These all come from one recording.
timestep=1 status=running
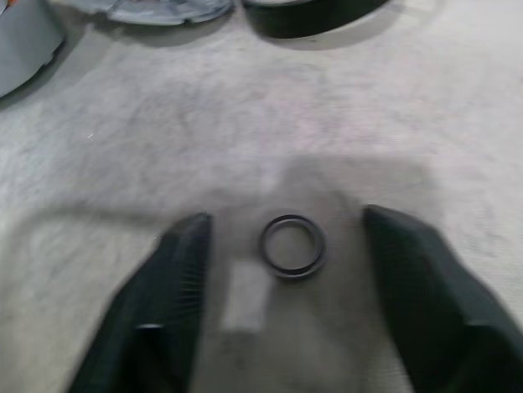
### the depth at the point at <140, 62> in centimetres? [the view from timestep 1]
16.1

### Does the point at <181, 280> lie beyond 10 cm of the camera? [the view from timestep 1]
No

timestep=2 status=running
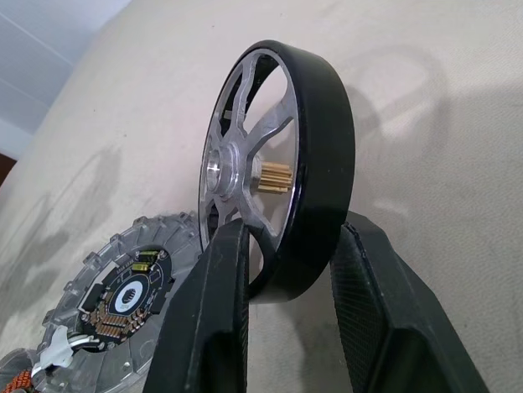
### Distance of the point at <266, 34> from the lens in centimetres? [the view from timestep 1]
15.7

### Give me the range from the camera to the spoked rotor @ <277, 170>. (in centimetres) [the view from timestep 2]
11.0

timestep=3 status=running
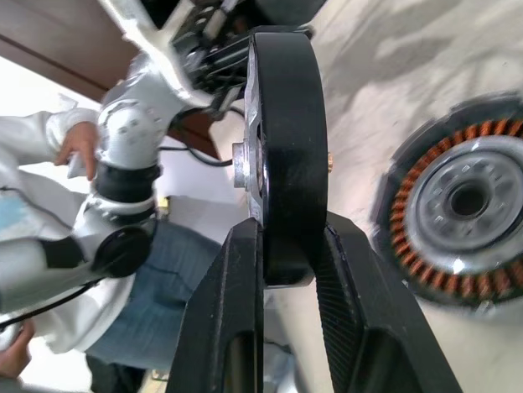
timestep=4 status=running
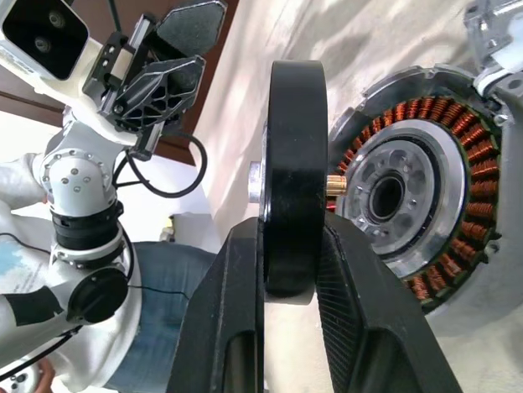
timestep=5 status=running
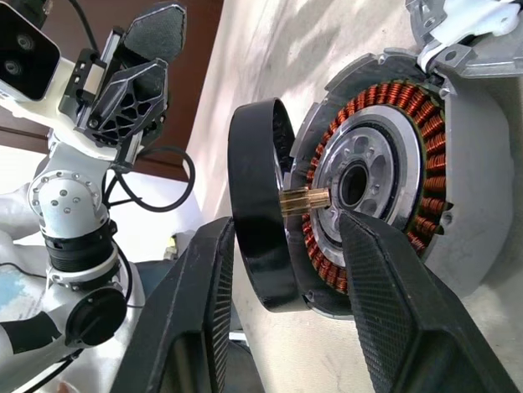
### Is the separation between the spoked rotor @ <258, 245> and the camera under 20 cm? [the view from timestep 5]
Yes

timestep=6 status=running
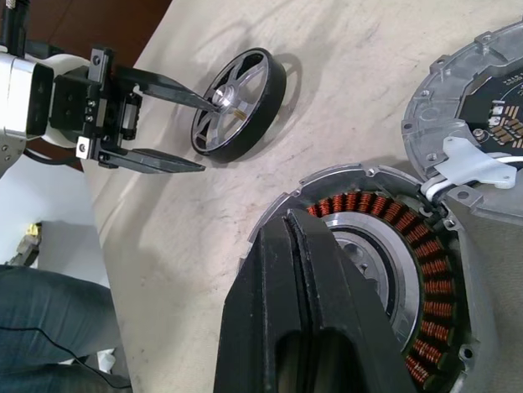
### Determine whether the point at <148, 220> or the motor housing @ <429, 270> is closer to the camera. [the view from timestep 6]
motor housing @ <429, 270>

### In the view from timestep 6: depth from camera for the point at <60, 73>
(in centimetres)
20.5

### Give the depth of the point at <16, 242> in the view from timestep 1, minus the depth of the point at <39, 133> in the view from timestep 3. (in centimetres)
-68.3

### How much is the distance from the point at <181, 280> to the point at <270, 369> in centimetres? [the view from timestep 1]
3.8

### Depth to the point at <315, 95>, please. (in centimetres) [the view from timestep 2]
7.8

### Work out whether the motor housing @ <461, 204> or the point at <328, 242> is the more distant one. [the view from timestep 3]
motor housing @ <461, 204>

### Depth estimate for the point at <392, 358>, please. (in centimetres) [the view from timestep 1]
8.4

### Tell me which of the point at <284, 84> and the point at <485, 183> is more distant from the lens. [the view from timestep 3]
point at <485, 183>

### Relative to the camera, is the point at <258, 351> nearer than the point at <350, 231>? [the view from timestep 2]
No

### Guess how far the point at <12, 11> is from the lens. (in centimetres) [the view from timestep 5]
17.2

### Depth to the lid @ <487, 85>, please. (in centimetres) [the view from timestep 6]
11.3

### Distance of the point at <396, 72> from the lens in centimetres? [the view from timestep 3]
24.2

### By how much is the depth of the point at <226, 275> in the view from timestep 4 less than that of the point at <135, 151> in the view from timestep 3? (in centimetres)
21.2

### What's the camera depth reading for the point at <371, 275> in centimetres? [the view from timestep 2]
6.6

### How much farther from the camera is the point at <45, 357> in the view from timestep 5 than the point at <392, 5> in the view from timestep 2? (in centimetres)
15.3

